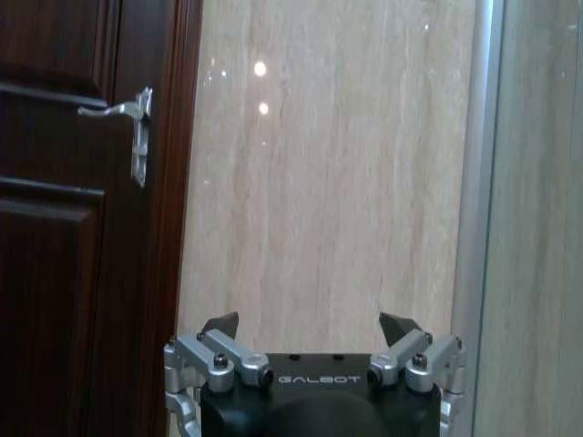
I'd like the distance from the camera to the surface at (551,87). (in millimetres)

Approx. 542 mm.

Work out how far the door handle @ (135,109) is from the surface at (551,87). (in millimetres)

Approx. 784 mm.

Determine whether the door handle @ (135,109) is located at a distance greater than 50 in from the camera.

No.

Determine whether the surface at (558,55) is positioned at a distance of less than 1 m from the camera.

Yes.

